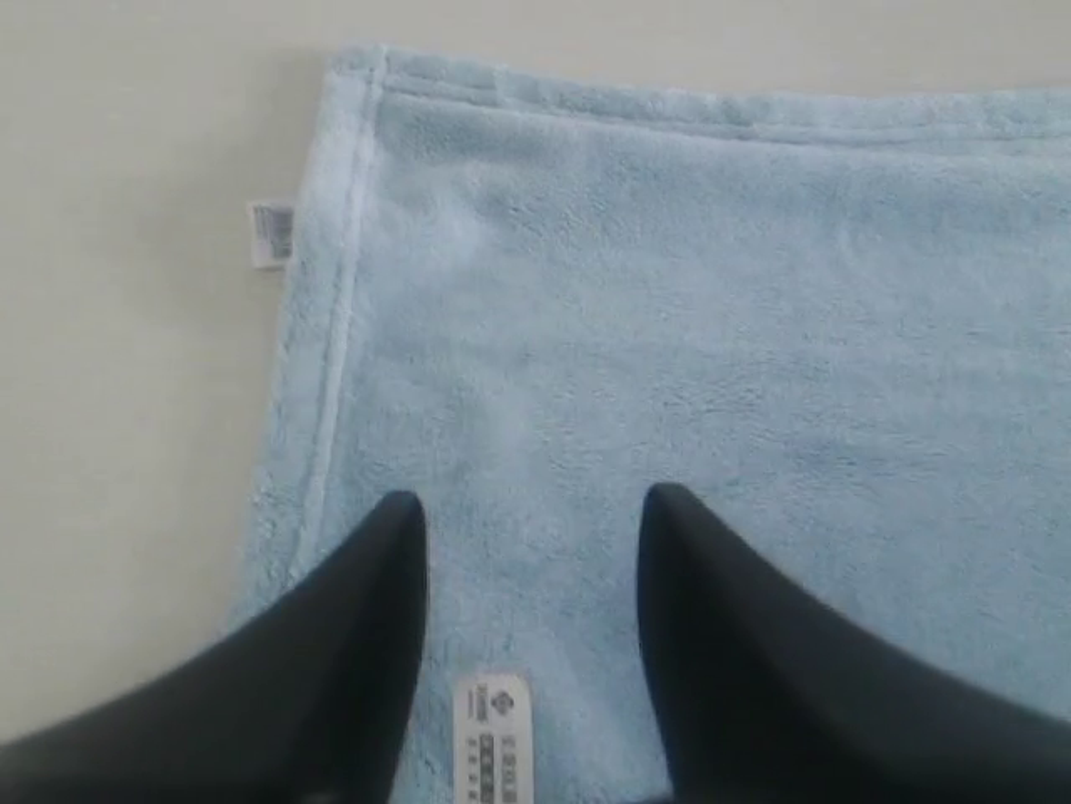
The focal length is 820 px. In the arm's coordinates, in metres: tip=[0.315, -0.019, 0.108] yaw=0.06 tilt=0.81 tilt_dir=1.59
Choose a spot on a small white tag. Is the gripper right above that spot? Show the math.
Small white tag: pixel (268, 231)
Going straight down, the gripper lands at: (518, 672)
Error right in the picture: about -0.094 m
Error up in the picture: about 0.152 m
Picture right, in the arm's axes = (cos(yaw), sin(yaw)) = (cos(0.06), sin(0.06)) = (0.998, 0.060)
Picture up, in the arm's axes = (-sin(yaw), cos(yaw)) = (-0.060, 0.998)
Move = error right * picture right + error up * picture up = -0.094 * (0.998, 0.060) + 0.152 * (-0.060, 0.998) = (-0.103, 0.146) m
Goal = tip + move = (0.315, -0.019) + (-0.103, 0.146) = (0.212, 0.127) m
Length of the move = sqrt((-0.103)^2 + 0.146^2) = 0.179 m
Lined up (within 0.02 m)? 0.179 >= 0.02, so no
